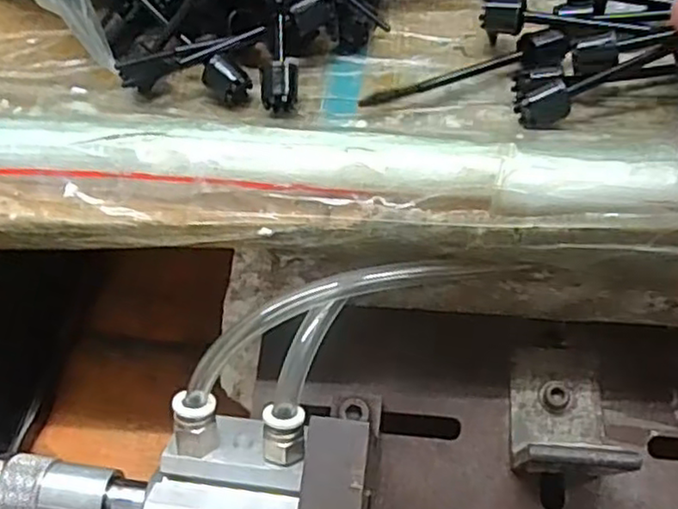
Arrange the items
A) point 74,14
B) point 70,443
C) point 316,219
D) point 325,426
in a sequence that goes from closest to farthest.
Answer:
point 325,426, point 316,219, point 74,14, point 70,443

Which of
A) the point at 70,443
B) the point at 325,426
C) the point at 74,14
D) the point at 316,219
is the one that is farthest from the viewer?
the point at 70,443

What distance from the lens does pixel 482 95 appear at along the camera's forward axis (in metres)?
0.272

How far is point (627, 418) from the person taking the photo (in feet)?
0.902

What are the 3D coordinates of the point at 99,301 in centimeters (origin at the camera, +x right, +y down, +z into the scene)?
(-13.5, 2.7, 38.2)

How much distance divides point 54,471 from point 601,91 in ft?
0.836

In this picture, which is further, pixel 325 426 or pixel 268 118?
pixel 268 118

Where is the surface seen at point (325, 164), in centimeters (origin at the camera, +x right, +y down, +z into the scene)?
(-0.5, -3.0, 23.1)

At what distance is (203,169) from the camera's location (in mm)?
239

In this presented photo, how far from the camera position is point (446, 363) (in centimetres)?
29.4

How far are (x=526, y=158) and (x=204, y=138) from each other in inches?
4.37

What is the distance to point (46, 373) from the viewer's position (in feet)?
1.185

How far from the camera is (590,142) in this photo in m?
0.234

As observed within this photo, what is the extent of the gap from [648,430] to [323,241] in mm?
151

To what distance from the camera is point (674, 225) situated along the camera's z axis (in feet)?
0.722

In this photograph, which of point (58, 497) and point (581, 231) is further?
point (58, 497)

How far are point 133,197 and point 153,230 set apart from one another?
0.045 feet

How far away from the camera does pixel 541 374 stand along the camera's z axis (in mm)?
278

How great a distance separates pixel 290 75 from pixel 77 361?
20.2 cm

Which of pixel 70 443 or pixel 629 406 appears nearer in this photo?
pixel 629 406

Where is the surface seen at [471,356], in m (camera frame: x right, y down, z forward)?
(0.057, 0.044, 0.293)

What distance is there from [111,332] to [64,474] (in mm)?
131

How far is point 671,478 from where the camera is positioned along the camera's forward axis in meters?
0.266
